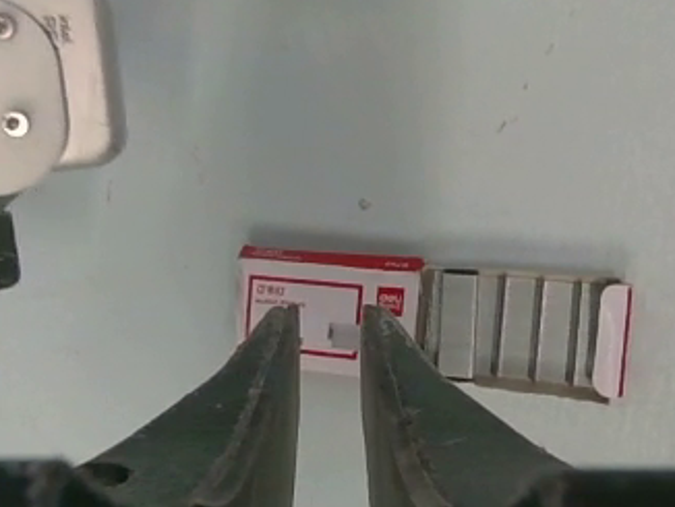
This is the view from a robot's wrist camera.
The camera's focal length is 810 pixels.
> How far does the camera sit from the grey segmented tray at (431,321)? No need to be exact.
28 cm
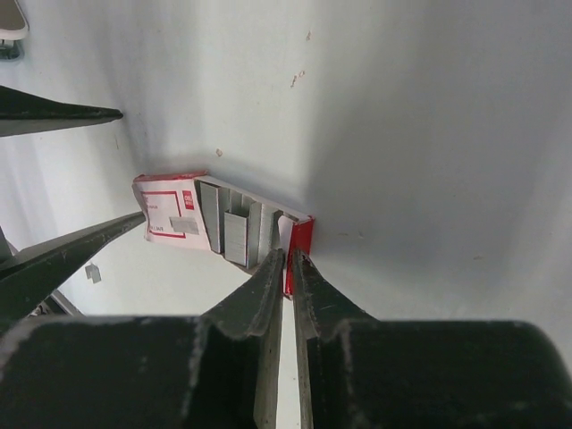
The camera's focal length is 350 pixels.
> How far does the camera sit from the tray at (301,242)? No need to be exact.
14 cm
